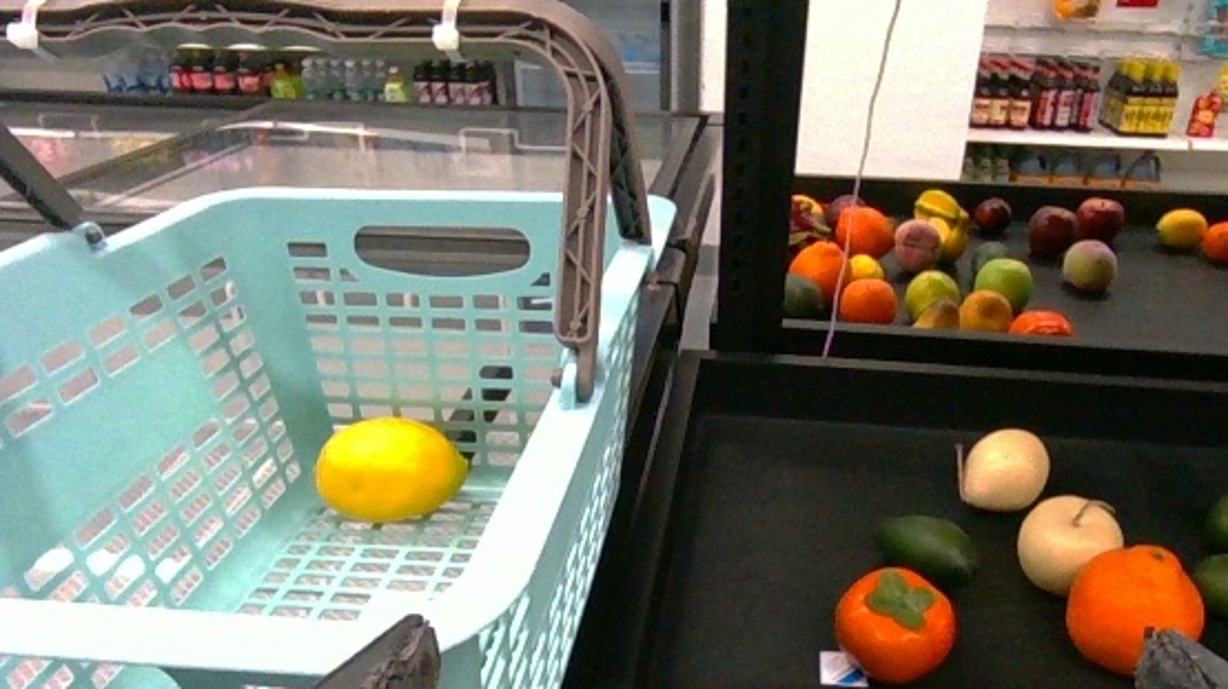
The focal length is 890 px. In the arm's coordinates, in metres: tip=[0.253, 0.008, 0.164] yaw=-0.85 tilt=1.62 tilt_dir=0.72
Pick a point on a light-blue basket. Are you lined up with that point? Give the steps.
Light-blue basket: pixel (134, 659)
Spot straight below the gripper: below the image
Gap right in the image ≈ -0.128 m
Gap up in the image ≈ 0.067 m
Image right, in the arm's axes = (cos(yaw), sin(yaw)) = (cos(-0.85), sin(-0.85)) = (0.660, -0.751)
Image up, in the arm's axes = (-sin(yaw), cos(yaw)) = (0.751, 0.660)
Move = gap right × image right + gap up × image up = -0.128 × (0.660, -0.751) + 0.067 × (0.751, 0.660) = (-0.034, 0.140) m
Target = tip + move = (0.253, 0.008) + (-0.034, 0.140) = (0.219, 0.148) m
Length of the move = √((-0.034)² + 0.140²) = 0.144 m
Lined up (within 0.02 m)? 0.144 ≥ 0.02, so no
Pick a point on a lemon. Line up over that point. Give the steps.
Lemon: pixel (393, 468)
Spot straight below the gripper: below the image
Gap right in the image ≈ -0.181 m
Gap up in the image ≈ 0.372 m
Image right, in the arm's axes = (cos(yaw), sin(yaw)) = (cos(-0.85), sin(-0.85)) = (0.660, -0.751)
Image up, in the arm's axes = (-sin(yaw), cos(yaw)) = (0.751, 0.660)
Move = gap right × image right + gap up × image up = -0.181 × (0.660, -0.751) + 0.372 × (0.751, 0.660) = (0.160, 0.381) m
Target = tip + move = (0.253, 0.008) + (0.160, 0.381) = (0.413, 0.389) m
Length of the move = √(0.160² + 0.381²) = 0.413 m
Lined up before the move (within 0.02 m)? 0.413 ≥ 0.02, so no
